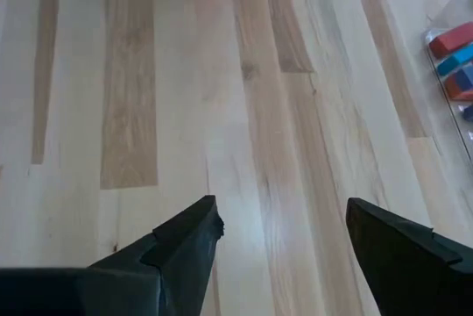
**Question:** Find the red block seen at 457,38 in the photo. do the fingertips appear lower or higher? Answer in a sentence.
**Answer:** In the photo, the fingertips appear lower than the red block seen at 457,38.

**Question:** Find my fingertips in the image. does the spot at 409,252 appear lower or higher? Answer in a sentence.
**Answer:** In the image, the spot at 409,252 appears lower than the fingertips.

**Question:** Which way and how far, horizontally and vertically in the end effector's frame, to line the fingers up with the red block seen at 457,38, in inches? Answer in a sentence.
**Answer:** Aligning the claw with the red block seen at 457,38 in gripper coordinates takes 9.6 inches right and 2.9 inches up.

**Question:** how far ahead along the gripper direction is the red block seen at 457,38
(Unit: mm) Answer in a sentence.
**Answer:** The red block seen at 457,38 lies ahead of the gripper tips, along the gripper axis, by 298 millimetres.

